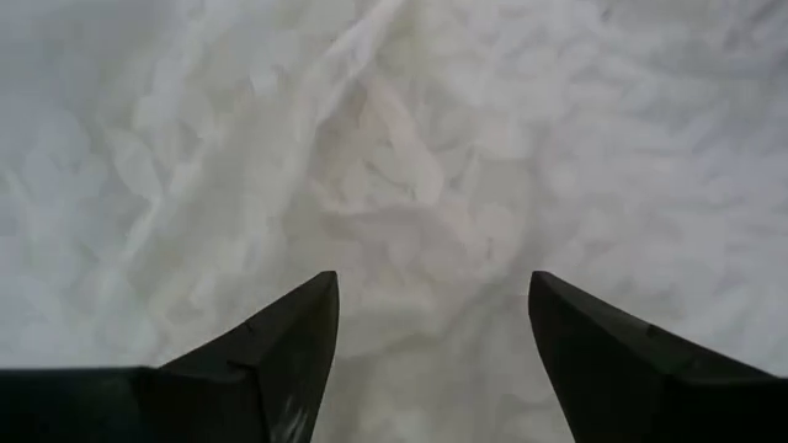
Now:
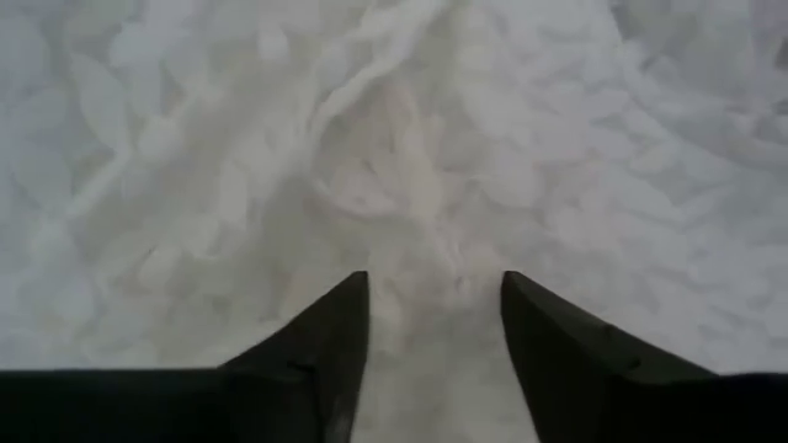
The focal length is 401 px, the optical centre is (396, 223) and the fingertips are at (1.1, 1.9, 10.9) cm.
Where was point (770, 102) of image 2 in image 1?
[740, 16]
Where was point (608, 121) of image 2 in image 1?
[583, 73]
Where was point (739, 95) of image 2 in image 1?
[703, 16]
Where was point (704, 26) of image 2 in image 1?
out of view
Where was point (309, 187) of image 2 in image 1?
[319, 196]
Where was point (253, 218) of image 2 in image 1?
[274, 232]
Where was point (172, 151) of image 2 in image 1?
[197, 190]
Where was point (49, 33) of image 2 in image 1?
[84, 116]
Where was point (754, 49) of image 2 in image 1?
out of view
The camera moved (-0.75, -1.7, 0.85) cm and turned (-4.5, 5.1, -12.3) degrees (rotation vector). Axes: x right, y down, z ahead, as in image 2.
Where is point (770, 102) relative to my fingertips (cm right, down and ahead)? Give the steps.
Same point in image 1: (740, 16)
Lens distortion: small
Corrected for the turn = (740, 16) rotated by (4.5, -5.1, 12.3) degrees = (730, 65)
Parallax in x = 730 − 770 = -40 px
Pixels from centre = 730 − 396 = 334 px
Depth = (focal length × move right − pixels from centre × move ahead) / parallax = (401 × (-0.75) − 334 × 0.85) / (-40) = (-300.75 − 283.9) / (-40) = -584.65 / (-40) = 14.6 cm
Right of the camera = (x − centre x) × depth / focal length = (770 − 396) × 14.6 / 401 = 13.6 cm
Down from the camera = (y − centre y) × depth / focal length = (102 − 223) × 14.6 / 401 = -4.4 cm
From the fingertips = (right, down, depth) − fingertips = (13.6, -4.4, 14.6) − (1.1, 1.9, 10.9) = (12.5, -6.3, 3.7) cm
Would the fingertips close on that exact spot? no
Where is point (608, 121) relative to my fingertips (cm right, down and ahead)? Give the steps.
Same point in image 1: (583, 73)
Lens distortion: small
Corrected for the turn = (583, 73) rotated by (4.5, -5.1, 12.3) degrees = (576, 83)
Parallax in y = 83 − 121 = -38 px
Pixels from centre = 83 − 223 = -140 px
Depth = (focal length × move down − pixels from centre × move ahead) / parallax = (401 × (-1.7) − (-140) × 0.85) / (-38) = (-681.7 − (-119)) / (-38) = -562.7 / (-38) = 14.8 cm
Right of the camera = (x − centre x) × depth / focal length = (608 − 396) × 14.8 / 401 = 7.8 cm
Down from the camera = (y − centre y) × depth / focal length = (121 − 223) × 14.8 / 401 = -3.8 cm
From the fingertips = (right, down, depth) − fingertips = (7.8, -3.8, 14.8) − (1.1, 1.9, 10.9) = (6.7, -5.7, 3.9) cm
Would the fingertips close on that exact spot? no
